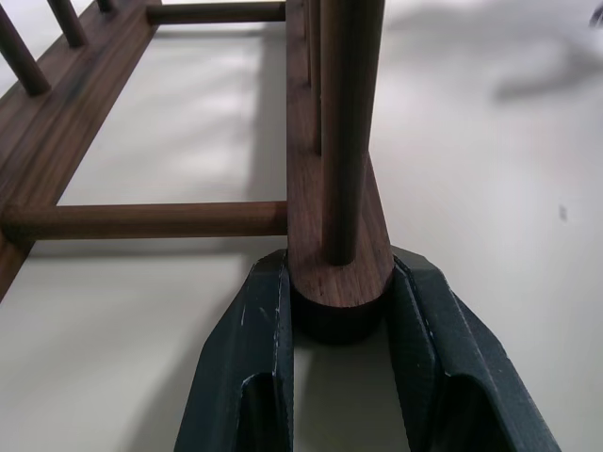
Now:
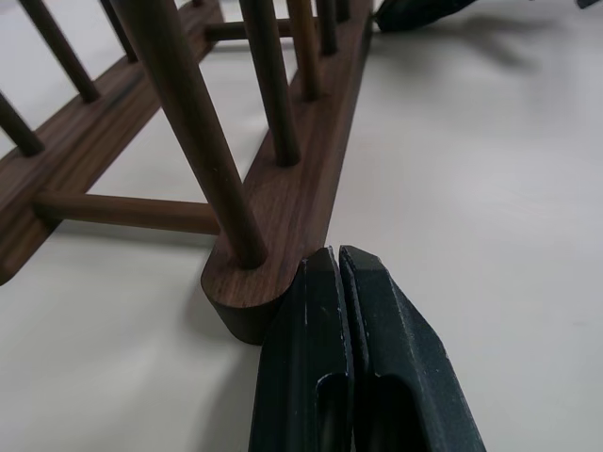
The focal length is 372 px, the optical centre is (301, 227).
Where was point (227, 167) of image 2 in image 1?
on the gripper
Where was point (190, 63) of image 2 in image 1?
on the gripper
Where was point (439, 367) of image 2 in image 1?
on the gripper
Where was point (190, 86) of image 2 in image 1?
on the gripper
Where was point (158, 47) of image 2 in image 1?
on the gripper
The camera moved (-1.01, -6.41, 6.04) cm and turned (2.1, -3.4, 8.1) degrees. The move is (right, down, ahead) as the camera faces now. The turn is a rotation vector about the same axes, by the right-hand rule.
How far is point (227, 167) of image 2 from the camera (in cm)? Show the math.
Same point in image 1: it moves with the camera, so can't triangulate
Depth ≈ 7.6 cm
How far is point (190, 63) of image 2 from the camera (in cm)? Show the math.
Same point in image 1: it moves with the camera, so can't triangulate
Depth ≈ 6.5 cm
